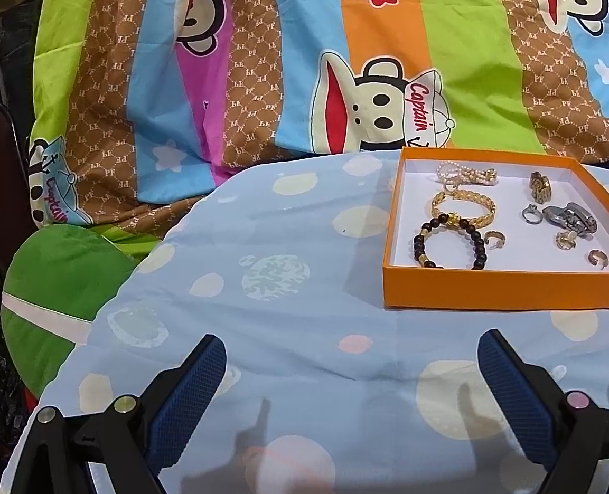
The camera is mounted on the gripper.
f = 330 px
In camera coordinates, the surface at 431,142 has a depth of 16.4 inches.
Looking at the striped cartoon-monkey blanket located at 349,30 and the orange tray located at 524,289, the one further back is the striped cartoon-monkey blanket.
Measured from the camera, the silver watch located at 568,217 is 8.4 inches away.
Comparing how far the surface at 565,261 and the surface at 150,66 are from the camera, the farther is the surface at 150,66.
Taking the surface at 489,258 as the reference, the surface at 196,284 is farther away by 1.6 inches.
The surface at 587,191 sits 9.2 inches from the camera.
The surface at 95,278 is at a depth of 15.7 inches.
